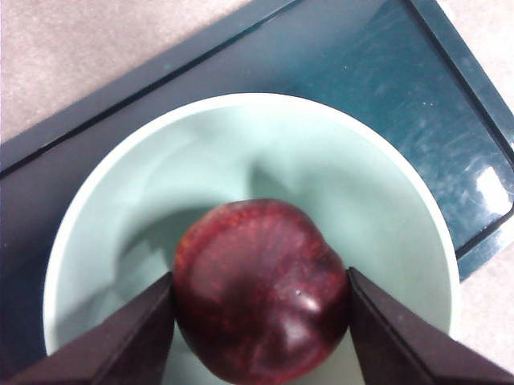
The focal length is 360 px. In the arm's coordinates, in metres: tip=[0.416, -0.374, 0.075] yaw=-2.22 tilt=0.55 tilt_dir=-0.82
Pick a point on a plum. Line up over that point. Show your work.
Plum: at (261, 289)
Spot straight below the gripper: (266, 280)
Gap right in the picture ≈ -0.004 m
Gap up in the picture ≈ -0.001 m
Picture right, in the arm's axes = (cos(yaw), sin(yaw)) = (cos(-2.22), sin(-2.22)) = (-0.605, -0.797)
Picture up, in the arm's axes = (-sin(yaw), cos(yaw)) = (0.797, -0.605)
Move = gap right * picture right + gap up * picture up = -0.004 * (-0.605, -0.797) + (-0.001) * (0.797, -0.605) = (0.002, 0.004) m
Target = tip + move = (0.416, -0.374) + (0.002, 0.004) = (0.418, -0.370) m
Distance to move = sqrt(0.002^2 + 0.004^2) = 0.004 m
Lined up before the move (within 0.02 m)? 0.004 < 0.02, so yes
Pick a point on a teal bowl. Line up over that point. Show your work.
Teal bowl: at (321, 160)
Spot straight below the gripper: (266, 280)
Gap right in the picture ≈ 0.021 m
Gap up in the picture ≈ 0.044 m
Picture right, in the arm's axes = (cos(yaw), sin(yaw)) = (cos(-2.22), sin(-2.22)) = (-0.605, -0.797)
Picture up, in the arm's axes = (-sin(yaw), cos(yaw)) = (0.797, -0.605)
Move = gap right * picture right + gap up * picture up = 0.021 * (-0.605, -0.797) + 0.044 * (0.797, -0.605) = (0.022, -0.043) m
Target = tip + move = (0.416, -0.374) + (0.022, -0.043) = (0.438, -0.417) m
Distance to move = sqrt(0.022^2 + (-0.043)^2) = 0.048 m
Lined up before the move (within 0.02 m)? 0.048 >= 0.02, so no
